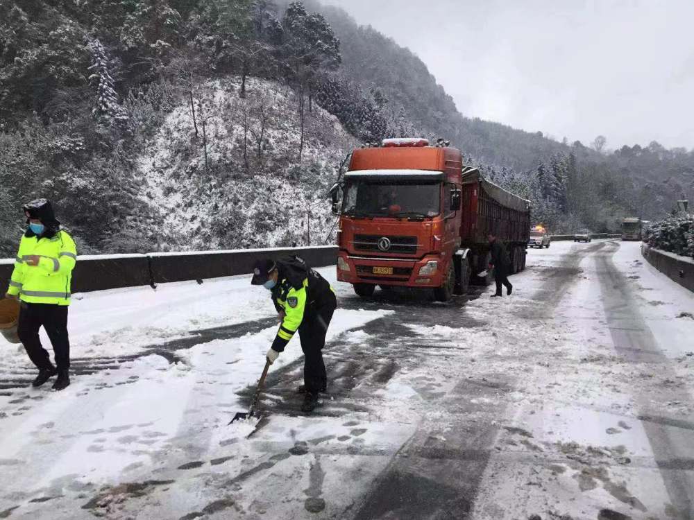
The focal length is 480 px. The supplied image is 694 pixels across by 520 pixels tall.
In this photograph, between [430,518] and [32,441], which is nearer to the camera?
[430,518]

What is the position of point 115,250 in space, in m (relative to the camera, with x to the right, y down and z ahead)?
(-14.90, -0.60, 31.12)

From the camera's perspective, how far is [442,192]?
1033cm

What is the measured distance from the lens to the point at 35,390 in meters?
5.05

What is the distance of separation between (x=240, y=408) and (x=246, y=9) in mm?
61083

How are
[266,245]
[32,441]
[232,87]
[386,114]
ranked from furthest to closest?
[386,114] → [232,87] → [266,245] → [32,441]

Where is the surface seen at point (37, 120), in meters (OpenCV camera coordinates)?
(-25.50, -11.45, 39.78)

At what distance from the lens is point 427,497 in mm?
3102

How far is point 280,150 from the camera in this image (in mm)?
47625

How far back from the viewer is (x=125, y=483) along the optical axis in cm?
323

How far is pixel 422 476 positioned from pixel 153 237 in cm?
3682

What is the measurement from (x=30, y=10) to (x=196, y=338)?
52952 millimetres

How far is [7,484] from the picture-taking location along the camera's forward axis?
3.22 meters

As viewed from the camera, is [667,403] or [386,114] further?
[386,114]

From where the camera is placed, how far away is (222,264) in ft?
47.4

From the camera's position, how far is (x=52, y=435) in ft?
13.0

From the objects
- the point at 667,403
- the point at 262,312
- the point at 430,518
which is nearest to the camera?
the point at 430,518

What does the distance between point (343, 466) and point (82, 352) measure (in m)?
4.70

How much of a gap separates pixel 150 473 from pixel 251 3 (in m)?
63.7

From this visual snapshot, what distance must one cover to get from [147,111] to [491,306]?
148ft

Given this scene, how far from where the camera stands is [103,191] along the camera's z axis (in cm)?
3359

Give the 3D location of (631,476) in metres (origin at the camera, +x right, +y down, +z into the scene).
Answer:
(1.98, 1.51, 3.37)

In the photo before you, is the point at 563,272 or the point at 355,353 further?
the point at 563,272
